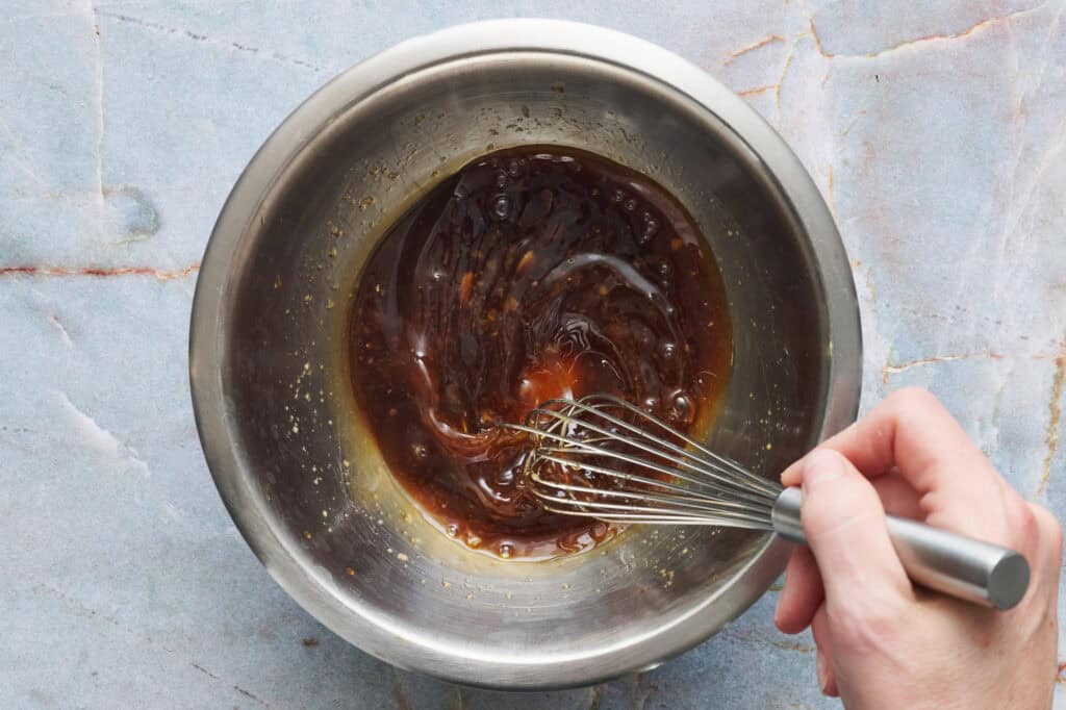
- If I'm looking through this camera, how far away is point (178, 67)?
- roughly 20.2 inches
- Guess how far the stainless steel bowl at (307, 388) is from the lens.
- roughly 18.6 inches
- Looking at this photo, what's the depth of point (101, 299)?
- roughly 20.2 inches
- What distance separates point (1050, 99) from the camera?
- roughly 20.3 inches
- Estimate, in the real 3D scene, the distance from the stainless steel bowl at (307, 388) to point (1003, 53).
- roughly 11.6 inches
